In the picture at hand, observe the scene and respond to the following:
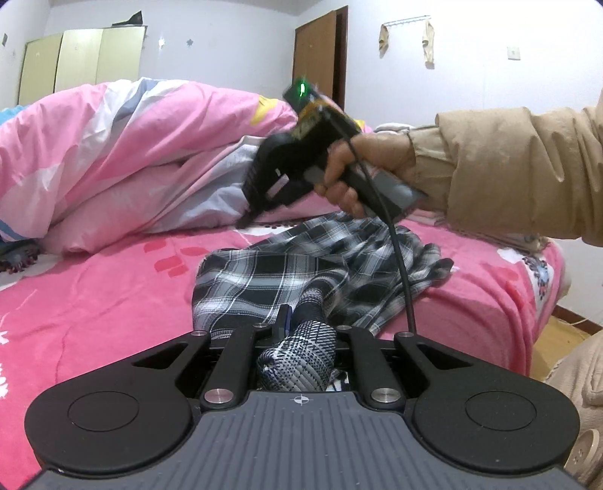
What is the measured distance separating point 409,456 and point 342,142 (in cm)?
26.5

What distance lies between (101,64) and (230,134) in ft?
6.158

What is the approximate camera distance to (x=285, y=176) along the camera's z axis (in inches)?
12.21

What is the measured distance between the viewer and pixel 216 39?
2044mm

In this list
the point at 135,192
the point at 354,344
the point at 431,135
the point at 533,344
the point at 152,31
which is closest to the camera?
the point at 354,344

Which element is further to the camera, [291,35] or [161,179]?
[291,35]

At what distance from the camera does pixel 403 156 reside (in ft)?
0.818

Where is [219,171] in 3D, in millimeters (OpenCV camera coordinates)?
(-163, -157, 534)

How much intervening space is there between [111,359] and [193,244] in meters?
0.309

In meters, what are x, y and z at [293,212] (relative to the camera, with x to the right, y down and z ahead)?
(-0.017, -0.082, 0.603)

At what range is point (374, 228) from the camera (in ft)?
1.407

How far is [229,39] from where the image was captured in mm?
2108

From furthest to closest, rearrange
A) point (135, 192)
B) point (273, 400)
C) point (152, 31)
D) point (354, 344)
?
point (152, 31) > point (135, 192) > point (354, 344) > point (273, 400)

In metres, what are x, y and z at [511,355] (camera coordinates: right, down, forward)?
(0.255, 0.127, 0.256)

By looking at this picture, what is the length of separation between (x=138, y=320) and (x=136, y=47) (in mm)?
2242

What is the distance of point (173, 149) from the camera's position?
1.486 feet

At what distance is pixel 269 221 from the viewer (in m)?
0.597

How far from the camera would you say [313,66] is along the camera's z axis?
2.238 metres

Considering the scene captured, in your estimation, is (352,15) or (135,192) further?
(352,15)

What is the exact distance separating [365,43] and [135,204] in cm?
217.1

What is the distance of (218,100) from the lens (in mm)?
512

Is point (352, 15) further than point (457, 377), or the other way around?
point (352, 15)

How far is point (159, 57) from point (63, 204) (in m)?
2.371
